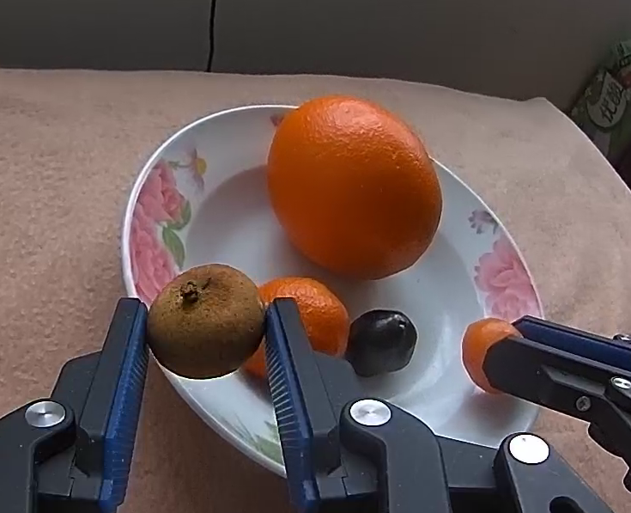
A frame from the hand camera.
<question>Would you say pixel (346, 422) or pixel (302, 191) is farther from the camera?</question>
<answer>Pixel (302, 191), I'd say.</answer>
<question>From where this photo was taken, how far away is pixel (600, 426)?</question>
<answer>Roughly 14.1 centimetres from the viewpoint.</answer>
<question>Can you tell if pixel (452, 302) is more than 30 centimetres away from the camera?</question>
<answer>no</answer>
